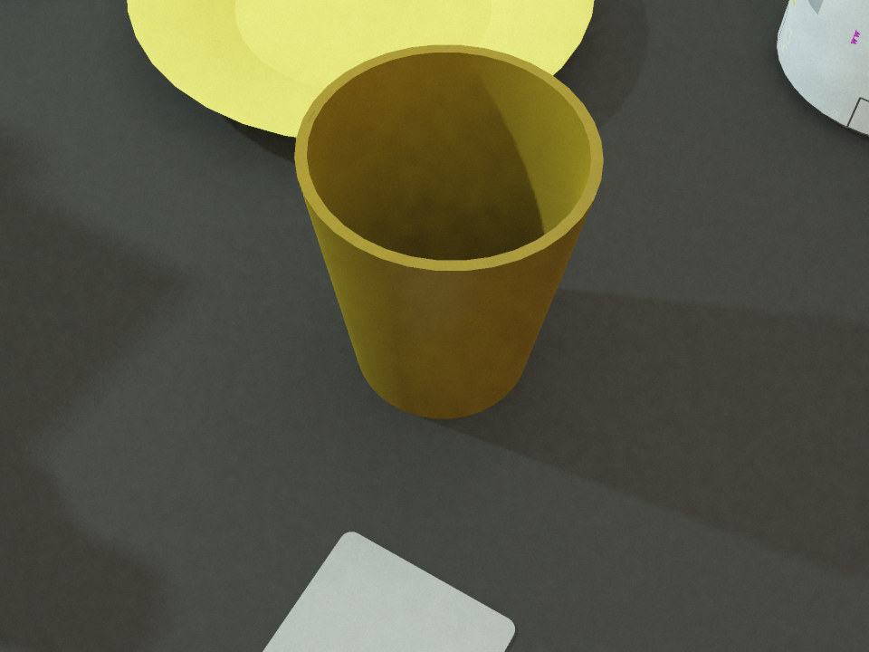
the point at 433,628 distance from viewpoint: 12 in
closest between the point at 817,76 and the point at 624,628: the point at 624,628
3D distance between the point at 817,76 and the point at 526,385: 6 in
